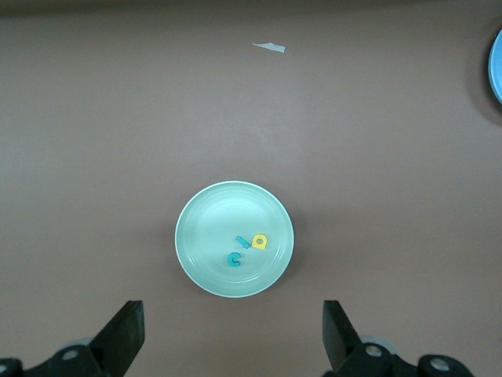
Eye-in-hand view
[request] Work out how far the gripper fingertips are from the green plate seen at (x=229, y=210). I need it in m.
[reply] 0.362
